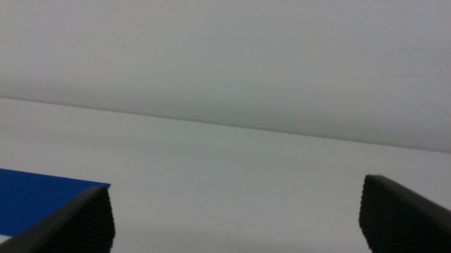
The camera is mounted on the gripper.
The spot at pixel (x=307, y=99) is 5.3cm above the table.
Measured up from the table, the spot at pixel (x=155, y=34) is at 14.5cm.
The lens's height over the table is 27.8cm.
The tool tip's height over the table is 19.6cm.
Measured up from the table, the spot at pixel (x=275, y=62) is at 12.0cm.
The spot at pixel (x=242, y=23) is 18.3cm above the table.
